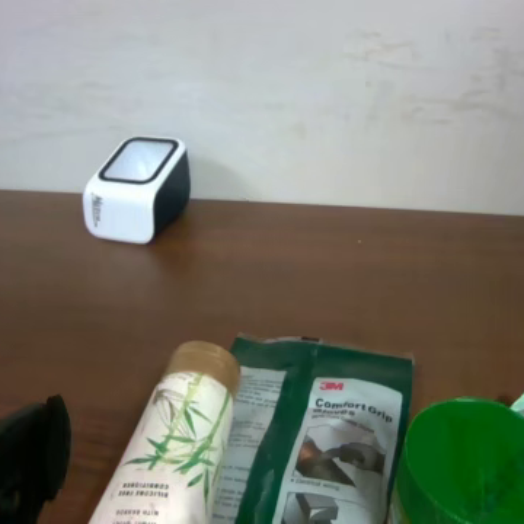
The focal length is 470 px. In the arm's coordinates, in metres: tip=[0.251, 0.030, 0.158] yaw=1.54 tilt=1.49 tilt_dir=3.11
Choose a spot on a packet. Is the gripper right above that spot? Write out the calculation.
Packet: at (319, 421)
Where the gripper would land: below the picture
Error right in the picture: about 0.014 m
Error up in the picture: about 0.140 m
Picture right, in the arm's axes = (cos(yaw), sin(yaw)) = (cos(1.54), sin(1.54)) = (0.031, 1.000)
Picture up, in the arm's axes = (-sin(yaw), cos(yaw)) = (-1.000, 0.031)
Move = error right * picture right + error up * picture up = 0.014 * (0.031, 1.000) + 0.140 * (-1.000, 0.031) = (-0.140, 0.018) m
Goal = tip + move = (0.251, 0.030) + (-0.140, 0.018) = (0.111, 0.048) m
Length of the move = sqrt((-0.140)^2 + 0.018^2) = 0.141 m
Lined up (within 0.02 m)? 0.141 >= 0.02, so no
